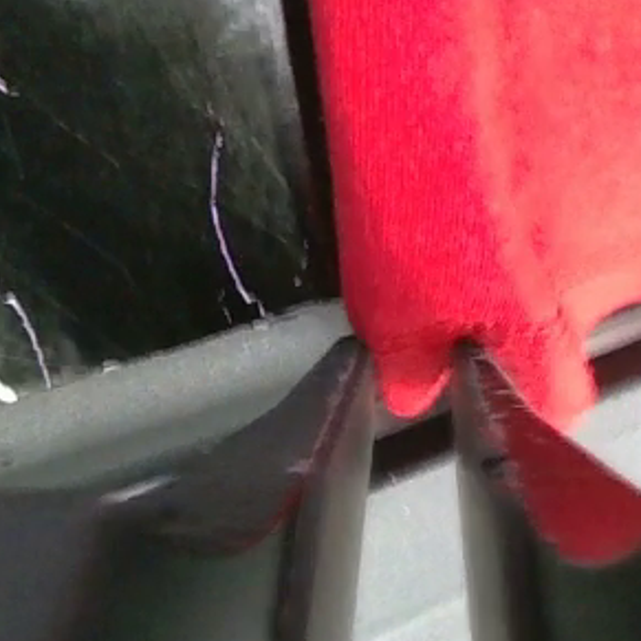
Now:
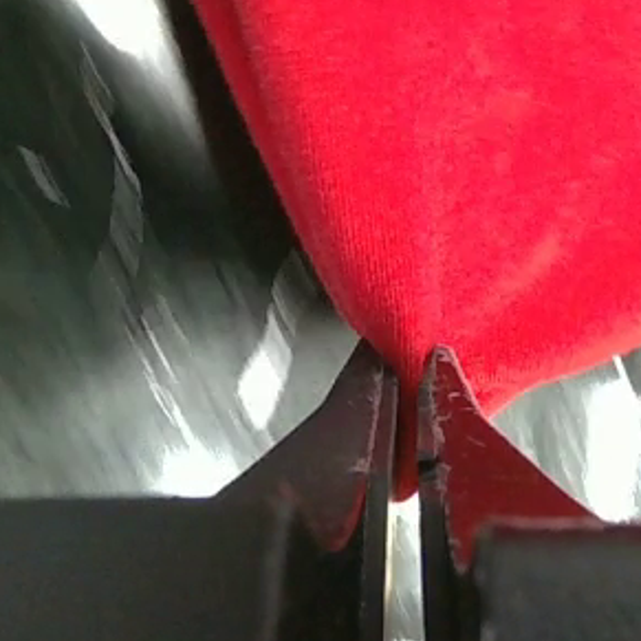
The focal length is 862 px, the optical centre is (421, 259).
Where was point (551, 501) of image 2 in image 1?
on the gripper
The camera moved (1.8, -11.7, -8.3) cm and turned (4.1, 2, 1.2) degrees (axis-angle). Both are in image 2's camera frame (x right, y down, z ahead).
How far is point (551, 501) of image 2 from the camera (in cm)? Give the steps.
Match in image 1: it moves with the camera, so can't triangulate
Estimated depth: about 8.2 cm
